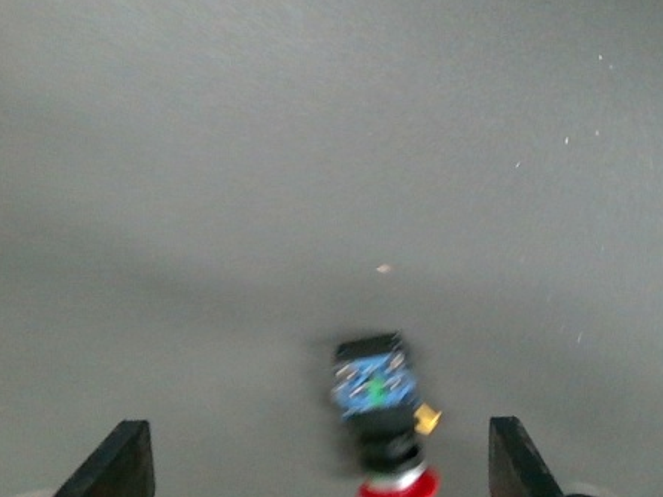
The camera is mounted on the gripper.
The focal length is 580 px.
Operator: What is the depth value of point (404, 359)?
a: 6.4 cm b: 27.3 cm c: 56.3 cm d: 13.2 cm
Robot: b
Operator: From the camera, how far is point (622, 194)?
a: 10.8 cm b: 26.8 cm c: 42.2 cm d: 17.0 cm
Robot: b
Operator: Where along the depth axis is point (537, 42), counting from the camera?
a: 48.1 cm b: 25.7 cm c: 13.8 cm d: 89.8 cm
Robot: b
